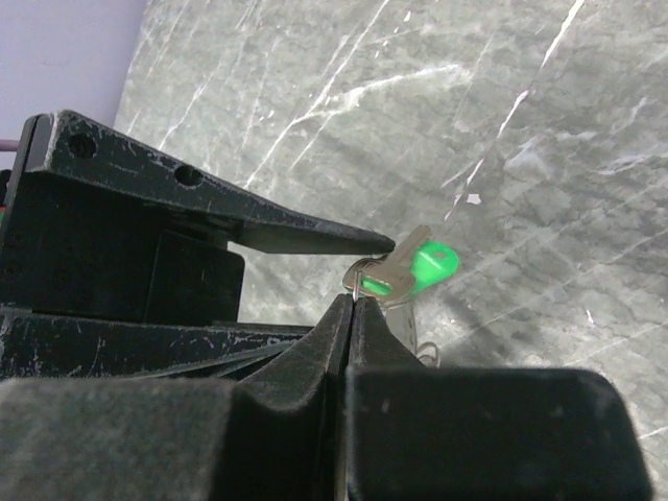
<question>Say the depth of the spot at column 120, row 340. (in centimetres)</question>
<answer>14.8 cm</answer>
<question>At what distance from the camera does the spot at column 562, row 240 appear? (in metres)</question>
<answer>0.213 m</answer>
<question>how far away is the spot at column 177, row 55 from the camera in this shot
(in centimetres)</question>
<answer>50.3 cm</answer>
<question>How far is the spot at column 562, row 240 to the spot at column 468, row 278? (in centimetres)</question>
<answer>5.6 cm</answer>
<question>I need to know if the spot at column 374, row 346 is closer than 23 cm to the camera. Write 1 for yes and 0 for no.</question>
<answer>1</answer>
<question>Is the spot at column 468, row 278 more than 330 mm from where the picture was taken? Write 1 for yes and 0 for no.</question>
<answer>0</answer>
